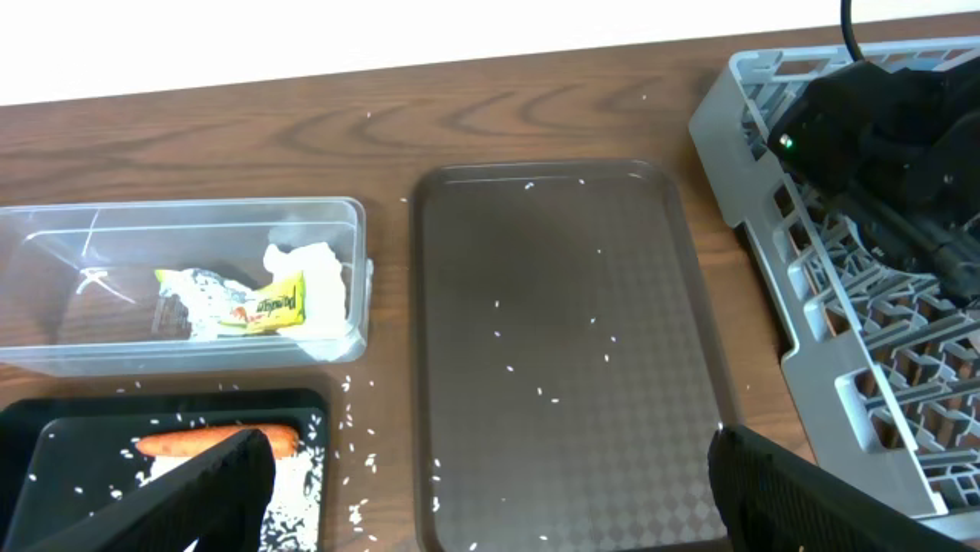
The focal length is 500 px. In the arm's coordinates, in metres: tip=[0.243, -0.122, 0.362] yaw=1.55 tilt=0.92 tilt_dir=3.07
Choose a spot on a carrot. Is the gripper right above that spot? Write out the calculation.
Carrot: at (181, 443)
Where the gripper would land: (459, 506)
Offset right in the image ≈ -0.238 m
Offset up in the image ≈ 0.045 m
Image right, in the arm's axes = (cos(yaw), sin(yaw)) = (cos(1.55), sin(1.55)) = (0.021, 1.000)
Image up, in the arm's axes = (-sin(yaw), cos(yaw)) = (-1.000, 0.021)
Move = offset right · image right + offset up · image up = -0.238 · (0.021, 1.000) + 0.045 · (-1.000, 0.021) = (-0.050, -0.237) m
Target = tip + move = (0.243, -0.122) + (-0.050, -0.237) = (0.193, -0.359) m
Distance to move = √((-0.050)² + (-0.237)²) = 0.242 m
Lined up (within 0.02 m)? 0.242 ≥ 0.02, so no
